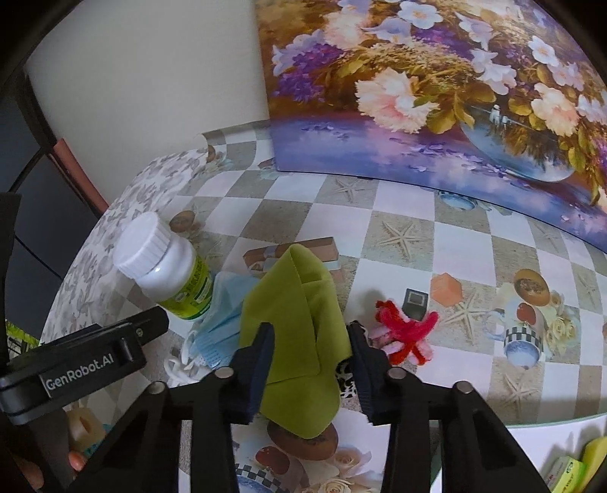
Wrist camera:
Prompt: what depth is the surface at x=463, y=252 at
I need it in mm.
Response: Roughly 181 millimetres

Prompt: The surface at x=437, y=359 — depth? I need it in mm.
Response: Roughly 143 millimetres

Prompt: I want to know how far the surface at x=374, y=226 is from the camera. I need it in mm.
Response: Roughly 217 millimetres

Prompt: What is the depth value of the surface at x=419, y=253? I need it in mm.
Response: Roughly 192 millimetres

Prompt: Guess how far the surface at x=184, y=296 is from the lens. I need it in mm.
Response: Roughly 162 millimetres

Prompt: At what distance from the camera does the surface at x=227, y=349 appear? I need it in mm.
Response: Roughly 148 millimetres

